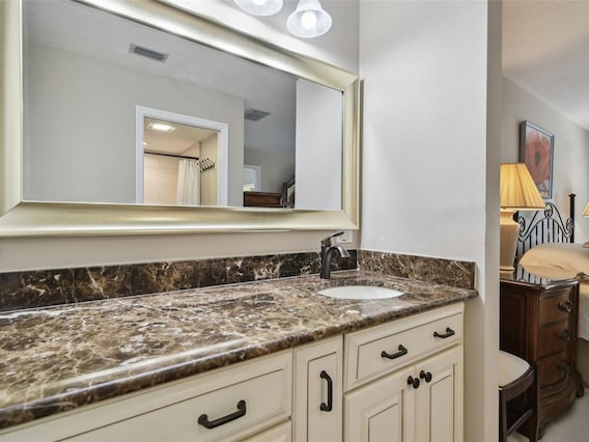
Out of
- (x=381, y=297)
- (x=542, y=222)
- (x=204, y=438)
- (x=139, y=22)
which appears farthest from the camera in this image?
(x=542, y=222)

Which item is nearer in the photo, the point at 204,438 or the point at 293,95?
the point at 204,438

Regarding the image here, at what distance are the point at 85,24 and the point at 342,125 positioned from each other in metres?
1.21

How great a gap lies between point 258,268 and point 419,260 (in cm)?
76

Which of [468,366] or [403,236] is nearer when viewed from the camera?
[468,366]

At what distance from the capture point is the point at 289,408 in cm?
79

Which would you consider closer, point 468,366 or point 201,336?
point 201,336

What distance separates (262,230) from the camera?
57.2 inches

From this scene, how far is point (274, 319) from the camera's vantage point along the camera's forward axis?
908mm

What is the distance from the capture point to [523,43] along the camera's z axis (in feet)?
7.71

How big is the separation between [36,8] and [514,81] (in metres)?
3.48

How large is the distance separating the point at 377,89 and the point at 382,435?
157 cm

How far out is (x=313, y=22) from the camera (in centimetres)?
144

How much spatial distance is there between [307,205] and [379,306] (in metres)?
0.72

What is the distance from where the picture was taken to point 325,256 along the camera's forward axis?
5.05ft

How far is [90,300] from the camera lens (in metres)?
1.05

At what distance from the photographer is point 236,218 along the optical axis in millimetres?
1390

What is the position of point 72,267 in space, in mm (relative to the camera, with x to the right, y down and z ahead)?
(-731, 151, 1032)

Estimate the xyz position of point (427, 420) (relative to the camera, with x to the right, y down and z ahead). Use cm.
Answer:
(47, 70, 112)

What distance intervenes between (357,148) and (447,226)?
65cm

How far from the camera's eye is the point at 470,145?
1.32m

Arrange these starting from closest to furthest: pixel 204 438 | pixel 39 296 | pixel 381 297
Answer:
1. pixel 204 438
2. pixel 39 296
3. pixel 381 297

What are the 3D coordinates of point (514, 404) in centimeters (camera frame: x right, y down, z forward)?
(117, 97, 169)
